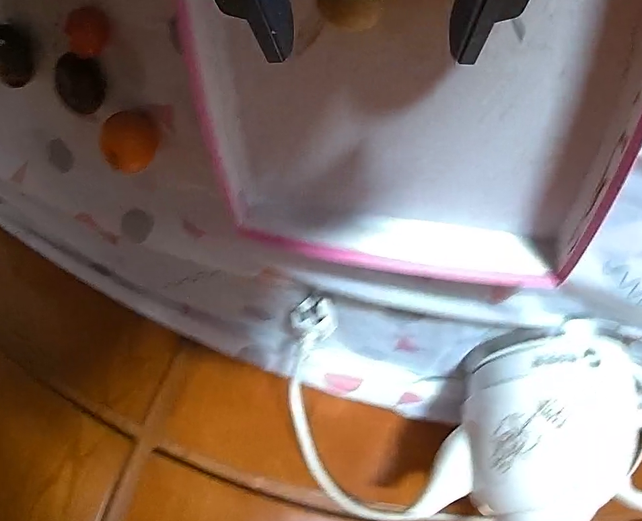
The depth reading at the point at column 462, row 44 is 94 millimeters.
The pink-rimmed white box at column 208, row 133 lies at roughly 187 millimeters from the camera.
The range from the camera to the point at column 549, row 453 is 237 millimeters.
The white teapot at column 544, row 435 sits 244 millimeters from the camera.
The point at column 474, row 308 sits 270 millimeters from the camera.
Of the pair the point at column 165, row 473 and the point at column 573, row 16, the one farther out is the point at column 165, row 473.
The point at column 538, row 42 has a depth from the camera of 130 millimeters.
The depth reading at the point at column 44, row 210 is 401 millimeters.
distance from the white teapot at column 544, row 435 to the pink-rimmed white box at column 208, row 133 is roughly 286 millimeters
